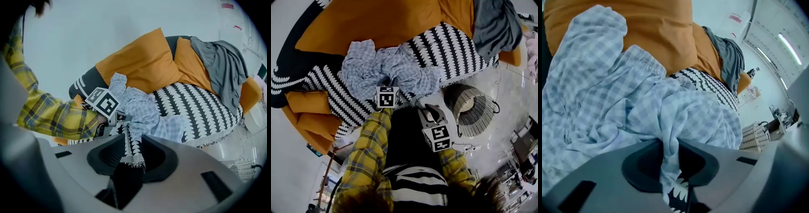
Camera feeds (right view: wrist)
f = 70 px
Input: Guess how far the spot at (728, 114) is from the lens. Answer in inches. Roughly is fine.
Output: 8 inches
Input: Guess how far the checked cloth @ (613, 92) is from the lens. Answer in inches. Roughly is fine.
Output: 3 inches
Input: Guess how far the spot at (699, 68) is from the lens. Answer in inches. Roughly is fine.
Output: 14 inches
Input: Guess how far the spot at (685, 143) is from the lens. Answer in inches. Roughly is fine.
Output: 3 inches
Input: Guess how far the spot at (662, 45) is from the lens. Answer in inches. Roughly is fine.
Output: 5 inches
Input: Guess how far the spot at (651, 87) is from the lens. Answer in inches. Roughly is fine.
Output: 4 inches
